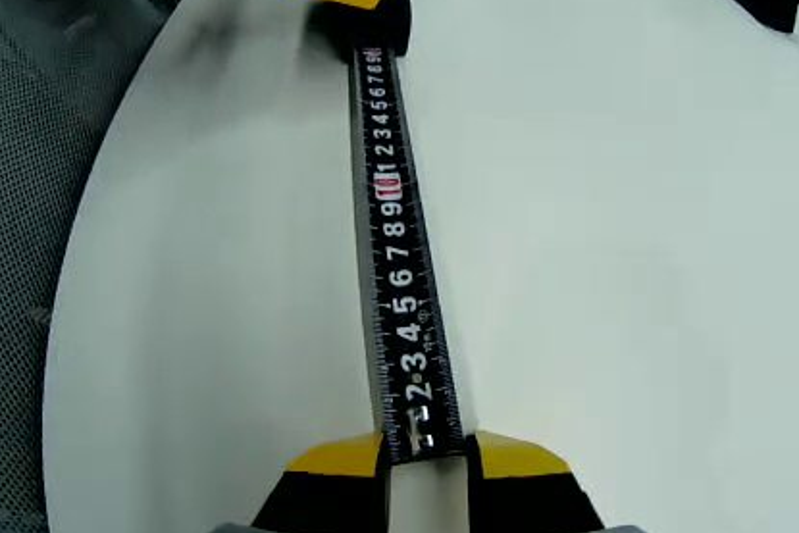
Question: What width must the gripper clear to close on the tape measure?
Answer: approximately 25mm

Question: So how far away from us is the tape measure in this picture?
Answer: approximately 131mm

